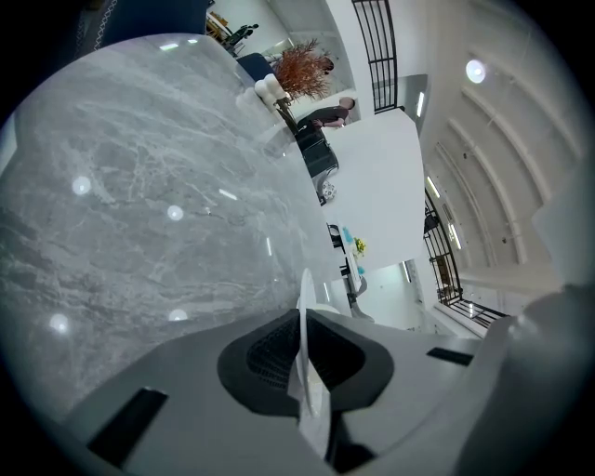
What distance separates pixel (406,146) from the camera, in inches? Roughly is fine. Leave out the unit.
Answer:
101
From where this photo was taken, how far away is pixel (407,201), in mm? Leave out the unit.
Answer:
2528
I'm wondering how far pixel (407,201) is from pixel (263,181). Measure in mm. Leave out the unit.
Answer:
3420
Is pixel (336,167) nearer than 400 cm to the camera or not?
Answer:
Yep.
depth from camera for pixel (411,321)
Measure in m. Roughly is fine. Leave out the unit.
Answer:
3.90
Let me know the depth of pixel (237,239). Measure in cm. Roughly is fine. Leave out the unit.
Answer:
12
